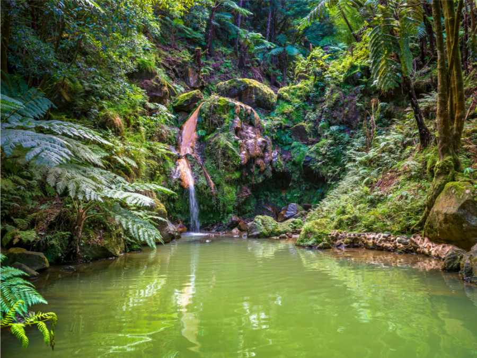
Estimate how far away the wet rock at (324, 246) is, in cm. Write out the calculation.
Edges: (316, 246), (331, 246)
Physical size ≈ 38.1 cm
Size in pixels = 331 - 316 = 15 px
Focal length ≈ 270 px
Distance from the camera = focal length · physical size / size in pixels = 270 · 38.1 / 15 = 685.8 cm
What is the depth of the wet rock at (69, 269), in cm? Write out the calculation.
Edges: (62, 269), (76, 270)
Physical size ≈ 23.9 cm
Size in pixels = √((76 - 62)² + (270 - 269)²) = 14 px
Distance from the camera = focal length · physical size / size in pixels = 270 · 23.9 / 14 = 460.9 cm
